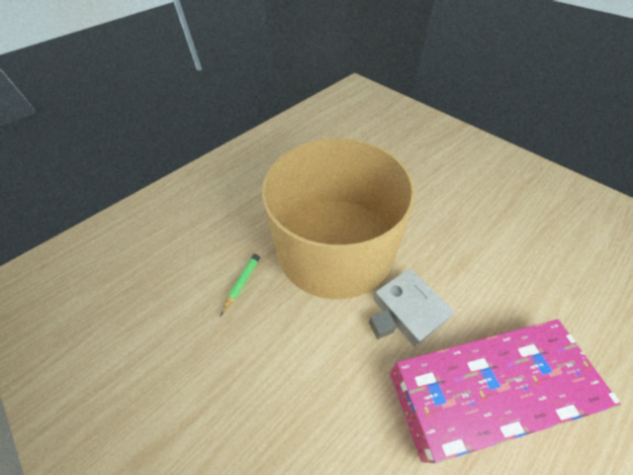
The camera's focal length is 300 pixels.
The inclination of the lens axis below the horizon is 54°.
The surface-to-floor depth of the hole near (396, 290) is 1.4 cm.
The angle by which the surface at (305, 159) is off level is 90°.
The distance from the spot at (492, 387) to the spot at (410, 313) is 14.4 cm.
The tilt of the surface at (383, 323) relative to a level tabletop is 0°.
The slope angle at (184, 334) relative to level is 0°.
